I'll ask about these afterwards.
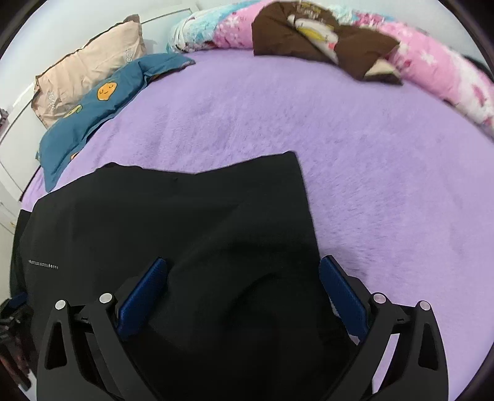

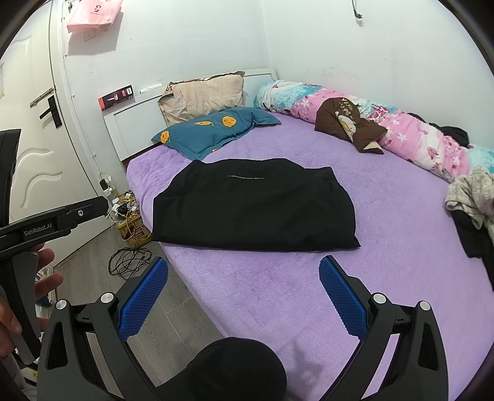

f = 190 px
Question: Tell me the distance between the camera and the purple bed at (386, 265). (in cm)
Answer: approx. 34.2 centimetres

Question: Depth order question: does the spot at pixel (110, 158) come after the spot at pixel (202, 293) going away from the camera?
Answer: yes

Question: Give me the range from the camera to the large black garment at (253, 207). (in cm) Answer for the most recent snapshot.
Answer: approx. 49.4 centimetres

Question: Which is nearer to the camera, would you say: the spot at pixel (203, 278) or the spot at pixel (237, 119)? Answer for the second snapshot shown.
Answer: the spot at pixel (203, 278)

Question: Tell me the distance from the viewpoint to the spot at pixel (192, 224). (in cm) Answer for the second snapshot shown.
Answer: approx. 49.9 centimetres

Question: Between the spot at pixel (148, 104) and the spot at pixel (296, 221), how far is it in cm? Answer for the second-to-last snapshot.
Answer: approx. 43.8 centimetres

